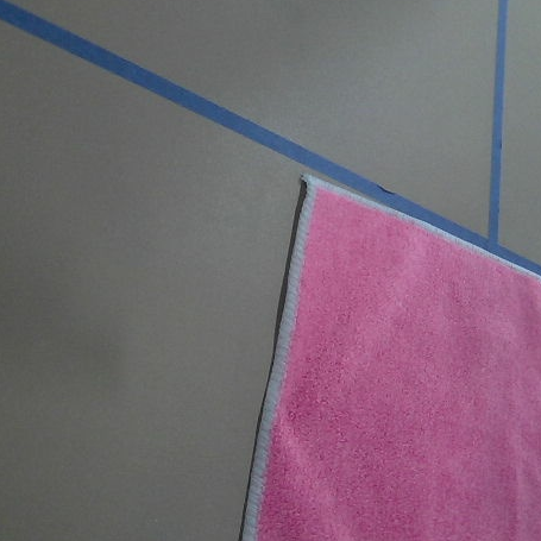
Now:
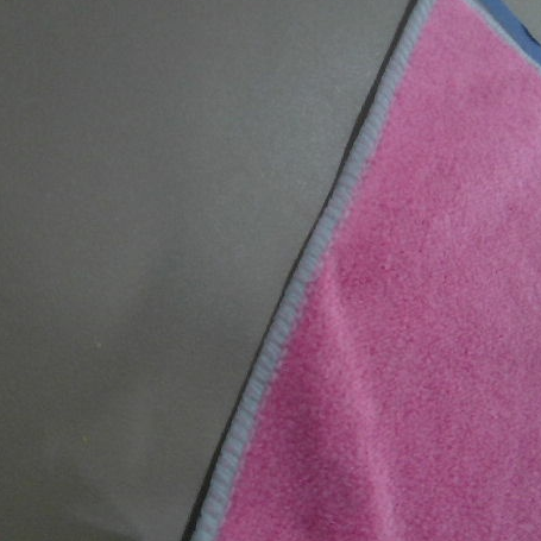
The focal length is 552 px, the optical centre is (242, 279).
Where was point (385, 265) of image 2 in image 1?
[318, 400]
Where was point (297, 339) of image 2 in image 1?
[271, 469]
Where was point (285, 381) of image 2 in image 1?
[270, 498]
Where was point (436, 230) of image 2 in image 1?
[347, 361]
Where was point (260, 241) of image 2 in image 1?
[234, 415]
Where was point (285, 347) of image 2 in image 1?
[265, 476]
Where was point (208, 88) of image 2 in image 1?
[179, 331]
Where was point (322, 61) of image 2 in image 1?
[246, 279]
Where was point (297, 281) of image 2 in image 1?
[263, 430]
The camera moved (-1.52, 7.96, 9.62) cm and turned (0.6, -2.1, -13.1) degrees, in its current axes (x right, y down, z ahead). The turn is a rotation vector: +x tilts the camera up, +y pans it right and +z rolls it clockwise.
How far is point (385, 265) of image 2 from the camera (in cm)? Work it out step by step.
Same point in image 1: (318, 400)
Lens distortion: small
With the camera's turn undone = (318, 400) rotated by (-0.6, 2.1, 13.1) degrees = (308, 423)
Parallax in y = 423 - 265 = 158 px
Pixels from centre = 423 - 279 = 144 px
Depth = (focal length × move down - pixels from centre × move ahead) / parallax = (552 × 7.96 - 144 × 9.62) / 158 = (4393.92 - 1385.28) / 158 = 3008.64 / 158 = 19.0 cm
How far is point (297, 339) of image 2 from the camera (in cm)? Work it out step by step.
Same point in image 1: (271, 469)
Lens distortion: small
With the camera's turn undone = (271, 469) rotated by (-0.6, 2.1, 13.1) degrees = (247, 480)
Parallax in y = 480 - 339 = 141 px
Pixels from centre = 480 - 279 = 201 px
Depth = (focal length × move down - pixels from centre × move ahead) / parallax = (552 × 7.96 - 201 × 9.62) / 141 = (4393.92 - 1933.62) / 141 = 2460.3 / 141 = 17.4 cm
